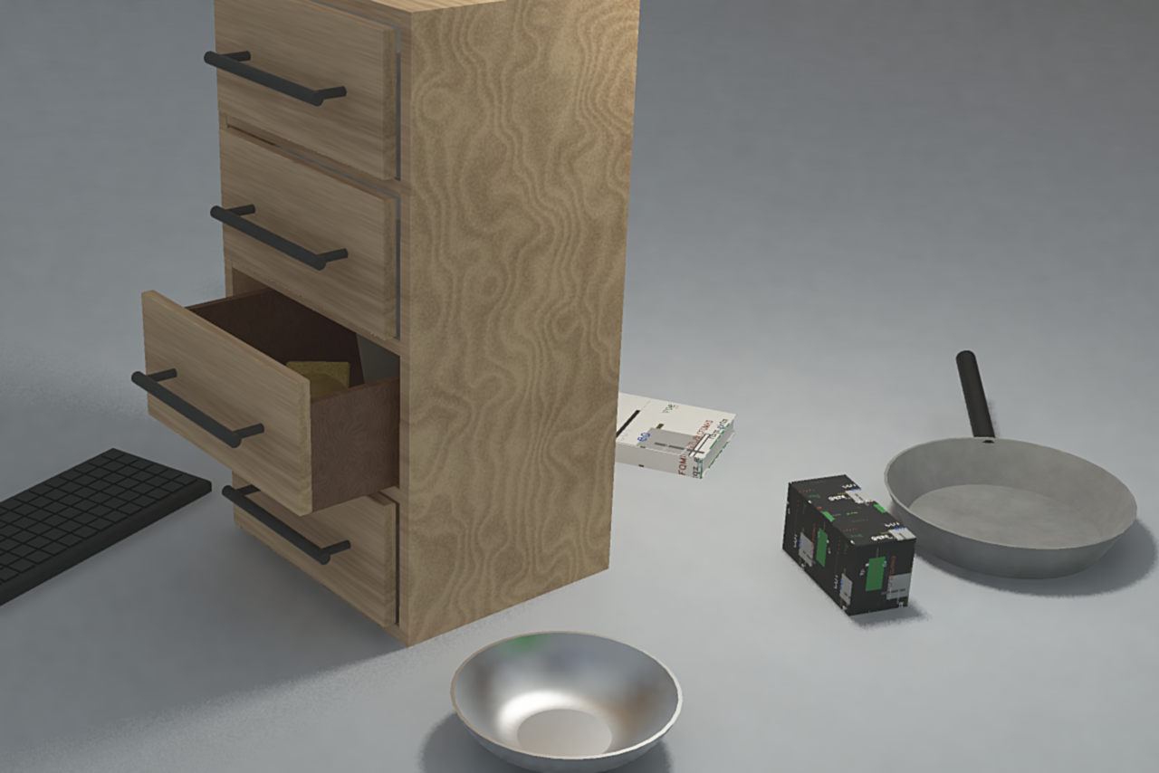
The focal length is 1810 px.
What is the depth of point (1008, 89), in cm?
345.0
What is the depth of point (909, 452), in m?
1.817
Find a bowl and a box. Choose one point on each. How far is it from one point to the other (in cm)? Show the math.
Bowl: at (566, 701), depth ≈ 144.7 cm
Box: at (848, 544), depth ≈ 158.1 cm
Difference across the image ≈ 27.1 cm
Depth difference = 158.1 - 144.7 = 13.4 cm
Total distance = sqrt(difference across the image^2 + depth difference^2) = sqrt(27.1^2 + 13.4^2) = 30.2 cm
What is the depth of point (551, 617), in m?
1.574
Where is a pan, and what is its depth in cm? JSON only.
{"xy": [1006, 499], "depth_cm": 181.7}
